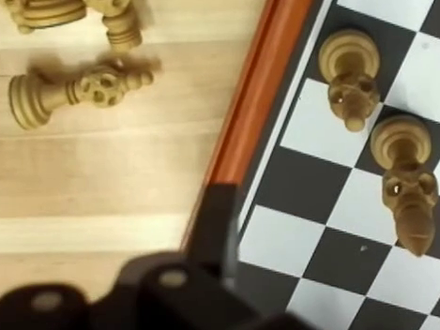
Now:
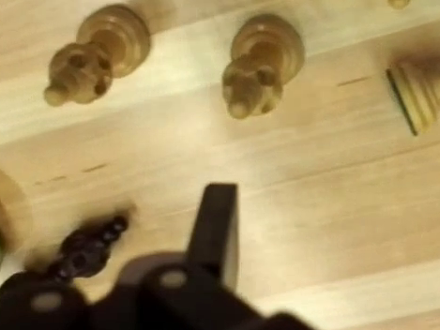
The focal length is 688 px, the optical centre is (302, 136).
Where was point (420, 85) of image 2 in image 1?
[28, 95]
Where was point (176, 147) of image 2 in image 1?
out of view
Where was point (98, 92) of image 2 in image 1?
out of view
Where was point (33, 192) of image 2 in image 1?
out of view
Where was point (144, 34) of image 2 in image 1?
out of view
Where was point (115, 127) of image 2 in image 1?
out of view
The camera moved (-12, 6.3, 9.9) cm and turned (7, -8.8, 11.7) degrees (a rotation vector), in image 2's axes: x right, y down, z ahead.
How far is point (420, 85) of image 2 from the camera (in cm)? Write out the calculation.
Same point in image 1: (28, 95)
Lens distortion: small
Without the rotation = (28, 95) rotated by (-7, 8.8, -11.7) degrees = (149, 222)
Parallax in x = 149 - 420 = -271 px
Pixels from centre = 149 - 302 = -153 px
Depth = (focal length * move right - pixels from centre * move ahead) / parallax = (688 * (-12) - (-153) * 9.9) / (-271) = (-8256 - (-1514.7)) / (-271) = -6741.3 / (-271) = 24.9 cm
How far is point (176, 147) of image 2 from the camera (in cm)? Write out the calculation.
Same point in image 1: out of view, so can't triangulate
Depth by eye: about 29.7 cm
